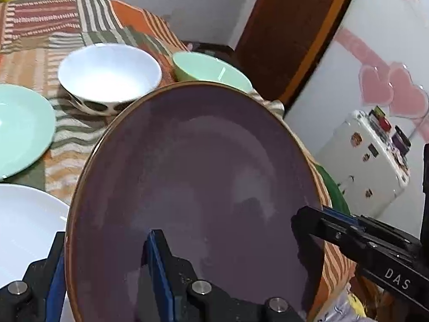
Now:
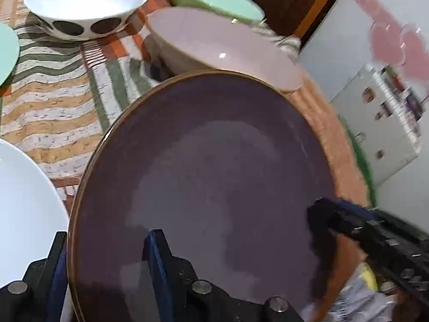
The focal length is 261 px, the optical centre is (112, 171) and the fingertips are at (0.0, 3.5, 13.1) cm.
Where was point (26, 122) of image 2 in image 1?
[68, 183]
